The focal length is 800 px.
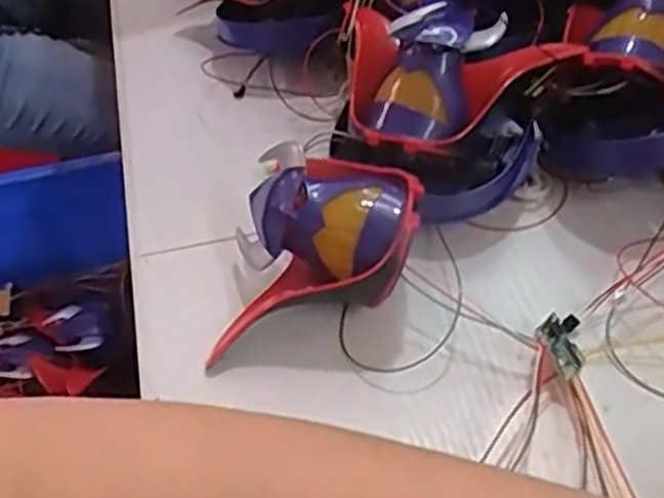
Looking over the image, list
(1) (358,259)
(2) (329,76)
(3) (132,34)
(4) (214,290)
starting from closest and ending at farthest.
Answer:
(1) (358,259), (4) (214,290), (2) (329,76), (3) (132,34)

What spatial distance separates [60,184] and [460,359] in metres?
0.456

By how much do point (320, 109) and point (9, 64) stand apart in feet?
1.813

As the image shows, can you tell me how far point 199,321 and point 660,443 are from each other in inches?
8.00

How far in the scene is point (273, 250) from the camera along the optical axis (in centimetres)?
35.7

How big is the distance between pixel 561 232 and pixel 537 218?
1.4 centimetres

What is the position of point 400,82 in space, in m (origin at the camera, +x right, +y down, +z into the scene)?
(0.034, -0.083, 0.396)

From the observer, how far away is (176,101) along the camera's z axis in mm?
503

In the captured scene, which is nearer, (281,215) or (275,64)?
(281,215)

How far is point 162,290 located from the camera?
15.36 inches

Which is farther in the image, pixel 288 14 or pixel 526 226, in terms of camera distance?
pixel 288 14

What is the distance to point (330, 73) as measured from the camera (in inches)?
19.38

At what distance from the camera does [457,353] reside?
1.155 ft

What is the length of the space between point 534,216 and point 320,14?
191 millimetres

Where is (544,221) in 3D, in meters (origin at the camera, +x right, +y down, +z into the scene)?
(0.109, -0.014, 0.413)

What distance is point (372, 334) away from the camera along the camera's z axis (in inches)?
14.30

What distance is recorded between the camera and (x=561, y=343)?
0.342 m

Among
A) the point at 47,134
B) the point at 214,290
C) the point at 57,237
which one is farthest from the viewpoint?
the point at 47,134

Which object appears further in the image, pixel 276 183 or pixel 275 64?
pixel 275 64

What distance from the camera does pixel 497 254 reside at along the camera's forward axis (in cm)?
39.8

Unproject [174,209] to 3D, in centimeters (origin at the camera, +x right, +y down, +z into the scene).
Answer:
(-8.5, -2.1, 43.0)

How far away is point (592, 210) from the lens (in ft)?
1.367

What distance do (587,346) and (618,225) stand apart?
8.6 centimetres
